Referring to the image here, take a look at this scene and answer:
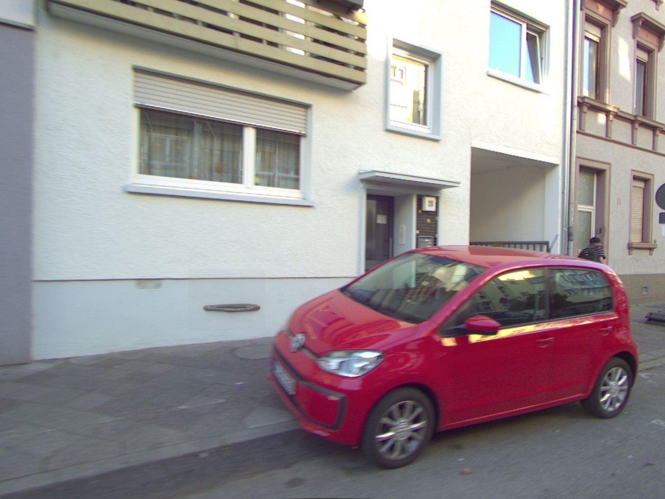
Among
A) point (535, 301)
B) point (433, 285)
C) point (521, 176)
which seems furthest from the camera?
point (521, 176)

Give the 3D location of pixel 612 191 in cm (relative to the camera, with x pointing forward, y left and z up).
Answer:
(1080, -732, 147)

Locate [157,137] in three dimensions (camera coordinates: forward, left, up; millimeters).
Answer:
(5570, 2393, 1466)

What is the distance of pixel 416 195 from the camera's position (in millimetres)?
7287

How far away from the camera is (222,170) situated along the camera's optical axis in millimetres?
5992

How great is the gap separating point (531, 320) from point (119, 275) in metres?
4.55

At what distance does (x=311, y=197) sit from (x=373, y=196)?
154 cm

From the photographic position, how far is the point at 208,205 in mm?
5487

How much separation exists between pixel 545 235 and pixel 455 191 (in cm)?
329

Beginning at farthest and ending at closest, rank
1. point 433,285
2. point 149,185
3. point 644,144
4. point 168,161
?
point 644,144
point 168,161
point 149,185
point 433,285

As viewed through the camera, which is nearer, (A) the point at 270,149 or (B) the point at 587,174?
(A) the point at 270,149

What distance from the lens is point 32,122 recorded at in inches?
176

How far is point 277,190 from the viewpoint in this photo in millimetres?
6114

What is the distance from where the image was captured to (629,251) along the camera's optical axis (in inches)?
446

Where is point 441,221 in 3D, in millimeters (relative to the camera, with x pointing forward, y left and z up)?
(7609, -2011, 497)

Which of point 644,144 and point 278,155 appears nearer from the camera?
point 278,155

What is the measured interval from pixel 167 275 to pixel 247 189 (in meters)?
1.60

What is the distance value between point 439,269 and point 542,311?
48.9 inches

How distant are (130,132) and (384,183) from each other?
390cm

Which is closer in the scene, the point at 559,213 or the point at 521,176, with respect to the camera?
the point at 559,213

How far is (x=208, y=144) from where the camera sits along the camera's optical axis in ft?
19.5

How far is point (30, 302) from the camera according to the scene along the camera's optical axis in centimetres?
449

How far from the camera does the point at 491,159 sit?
9262mm
